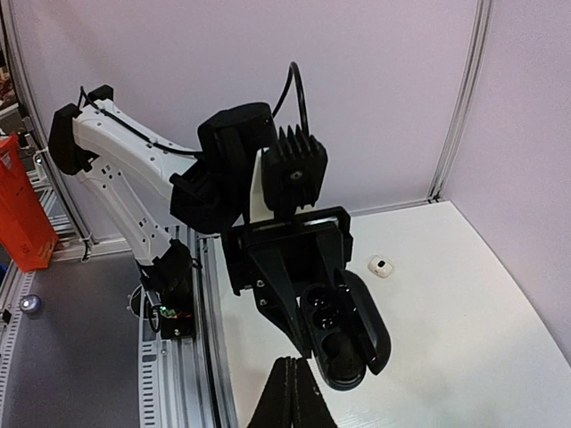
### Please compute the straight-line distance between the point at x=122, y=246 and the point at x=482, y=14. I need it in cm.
Straight line: 107.4 centimetres.

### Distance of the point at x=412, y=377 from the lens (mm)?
463 millimetres from the camera.

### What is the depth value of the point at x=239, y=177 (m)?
Roughly 0.272 metres.

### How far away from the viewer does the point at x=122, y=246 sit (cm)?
Roughly 69.3 centimetres from the viewpoint.

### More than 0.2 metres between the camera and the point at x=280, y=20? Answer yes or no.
Yes.

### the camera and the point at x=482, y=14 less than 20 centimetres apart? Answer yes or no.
No.

